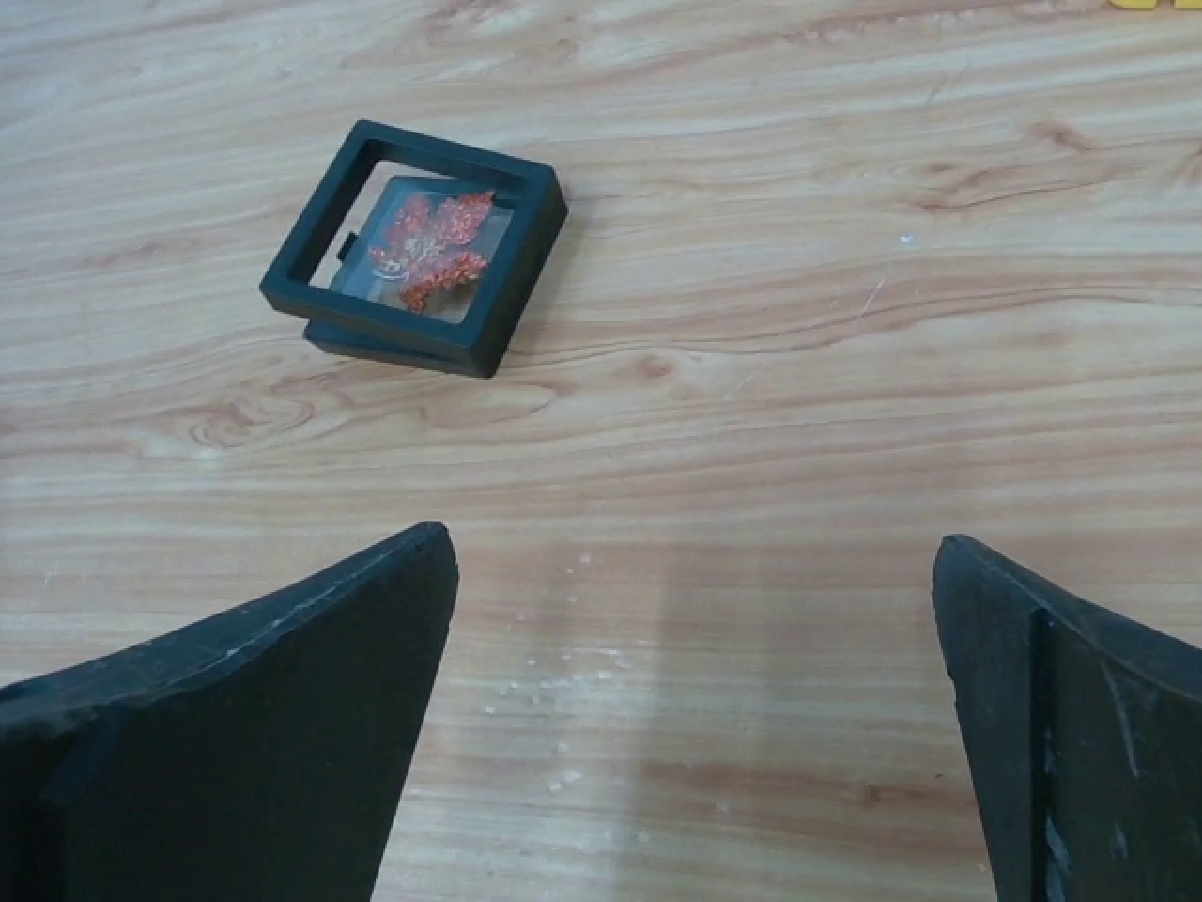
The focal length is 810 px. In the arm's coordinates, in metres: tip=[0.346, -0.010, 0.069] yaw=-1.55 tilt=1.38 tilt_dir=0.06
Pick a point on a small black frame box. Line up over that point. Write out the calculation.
Small black frame box: at (419, 305)
Where the gripper would land: (749, 626)
Gap right in the picture ≈ -0.099 m
Gap up in the picture ≈ 0.101 m
Picture right, in the arm's axes = (cos(yaw), sin(yaw)) = (cos(-1.55), sin(-1.55)) = (0.021, -1.000)
Picture up, in the arm's axes = (-sin(yaw), cos(yaw)) = (1.000, 0.021)
Move = gap right × picture right + gap up × picture up = -0.099 × (0.021, -1.000) + 0.101 × (1.000, 0.021) = (0.099, 0.101) m
New position = tip + move = (0.346, -0.010) + (0.099, 0.101) = (0.445, 0.091) m
Distance to move = √(0.099² + 0.101²) = 0.141 m
Lined up before the move (within 0.02 m)? 0.141 ≥ 0.02, so no
